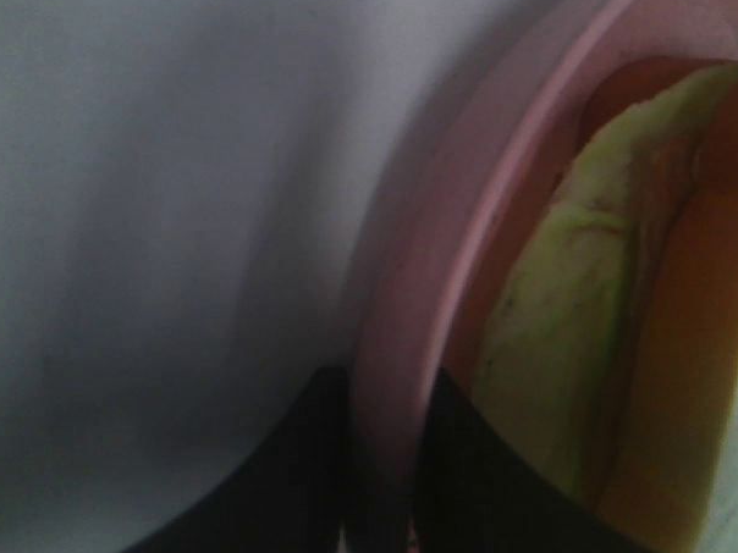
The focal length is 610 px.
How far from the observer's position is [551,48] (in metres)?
0.094

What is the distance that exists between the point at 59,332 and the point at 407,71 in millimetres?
78

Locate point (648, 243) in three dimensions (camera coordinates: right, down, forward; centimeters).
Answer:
(5.4, -0.6, 11.7)

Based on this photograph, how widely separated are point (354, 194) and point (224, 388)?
0.044m

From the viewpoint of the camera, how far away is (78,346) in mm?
97

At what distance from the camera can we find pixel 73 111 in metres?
0.089

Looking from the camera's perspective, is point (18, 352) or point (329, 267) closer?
point (18, 352)

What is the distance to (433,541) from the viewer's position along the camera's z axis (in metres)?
0.096

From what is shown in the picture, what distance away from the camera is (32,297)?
0.301ft

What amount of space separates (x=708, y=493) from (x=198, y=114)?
0.111 meters

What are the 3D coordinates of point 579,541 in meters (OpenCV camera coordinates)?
(0.022, 0.028, 0.065)

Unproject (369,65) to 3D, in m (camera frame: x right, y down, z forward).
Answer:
(0.000, -0.040, 0.115)

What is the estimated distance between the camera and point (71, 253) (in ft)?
0.306

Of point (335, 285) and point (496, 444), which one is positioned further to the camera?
point (335, 285)

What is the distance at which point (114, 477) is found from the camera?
105 millimetres

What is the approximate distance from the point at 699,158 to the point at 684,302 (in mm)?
27

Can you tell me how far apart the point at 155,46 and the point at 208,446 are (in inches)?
2.73

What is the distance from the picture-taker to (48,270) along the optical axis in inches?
3.62

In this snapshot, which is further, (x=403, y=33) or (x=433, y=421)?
(x=403, y=33)

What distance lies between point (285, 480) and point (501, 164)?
0.169ft

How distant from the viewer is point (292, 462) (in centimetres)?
8.3
